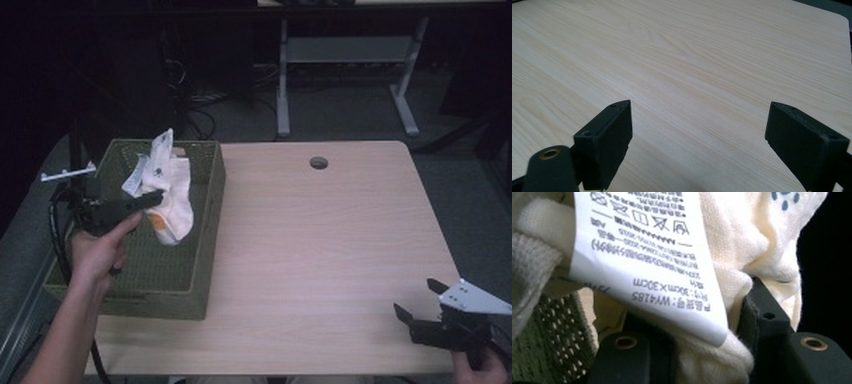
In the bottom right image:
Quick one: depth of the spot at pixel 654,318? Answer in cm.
7.5 cm
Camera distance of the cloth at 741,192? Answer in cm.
8.9 cm
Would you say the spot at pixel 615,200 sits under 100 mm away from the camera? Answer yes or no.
yes
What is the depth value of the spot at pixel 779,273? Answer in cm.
9.6 cm
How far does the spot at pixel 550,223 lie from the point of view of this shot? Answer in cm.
7.1 cm
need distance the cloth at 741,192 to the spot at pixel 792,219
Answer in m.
0.019 m
